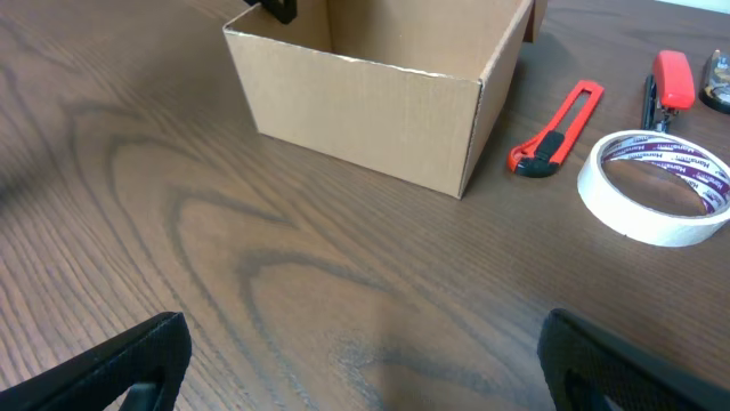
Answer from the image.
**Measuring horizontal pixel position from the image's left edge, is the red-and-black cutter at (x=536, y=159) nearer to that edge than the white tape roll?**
yes

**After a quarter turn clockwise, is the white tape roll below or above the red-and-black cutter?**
below

